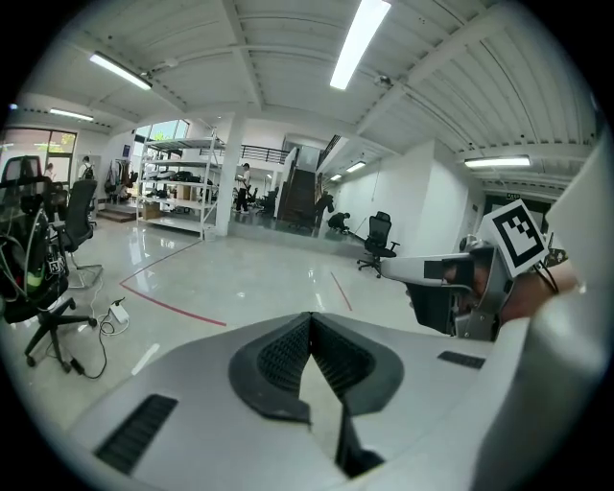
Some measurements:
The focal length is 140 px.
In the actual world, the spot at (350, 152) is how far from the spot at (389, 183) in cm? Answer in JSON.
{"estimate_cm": 159}
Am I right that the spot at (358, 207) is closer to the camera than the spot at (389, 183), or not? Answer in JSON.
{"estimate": false}
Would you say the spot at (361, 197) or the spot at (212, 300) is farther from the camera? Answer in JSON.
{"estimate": "spot at (361, 197)"}
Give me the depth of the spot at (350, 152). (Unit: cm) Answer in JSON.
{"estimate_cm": 379}
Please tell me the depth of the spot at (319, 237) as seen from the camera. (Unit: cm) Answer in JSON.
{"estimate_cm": 329}
